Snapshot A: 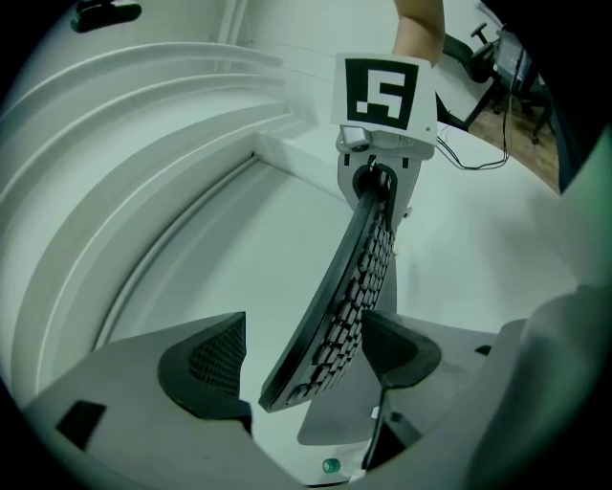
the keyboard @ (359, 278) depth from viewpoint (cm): 13.0
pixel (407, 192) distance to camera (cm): 14.3
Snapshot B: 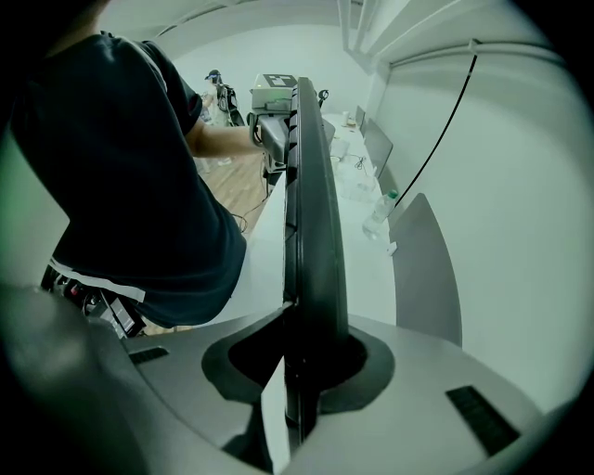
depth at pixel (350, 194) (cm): 68.9
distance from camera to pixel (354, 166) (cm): 88.0
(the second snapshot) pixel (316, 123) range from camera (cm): 11.0
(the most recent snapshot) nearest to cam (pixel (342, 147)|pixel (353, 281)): pixel (353, 281)
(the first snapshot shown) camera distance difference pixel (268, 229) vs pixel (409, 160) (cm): 61.7
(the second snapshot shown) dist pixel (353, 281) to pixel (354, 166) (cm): 80.6
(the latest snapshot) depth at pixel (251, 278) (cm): 43.4
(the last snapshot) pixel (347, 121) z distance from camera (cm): 157.7
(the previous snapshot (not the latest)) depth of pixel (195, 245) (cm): 57.8
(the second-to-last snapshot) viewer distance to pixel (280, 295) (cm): 59.6
